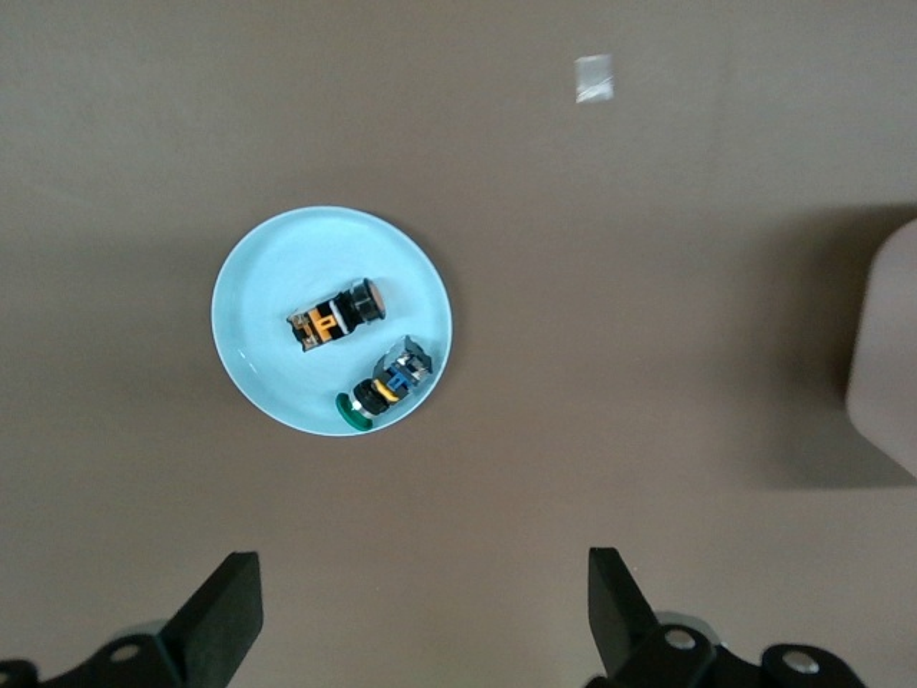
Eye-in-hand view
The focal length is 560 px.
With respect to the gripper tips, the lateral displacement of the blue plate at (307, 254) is 111 millimeters left.
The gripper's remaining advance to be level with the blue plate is 275 millimeters.
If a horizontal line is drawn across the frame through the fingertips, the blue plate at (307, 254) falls above it.
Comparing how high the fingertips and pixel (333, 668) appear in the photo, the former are higher.
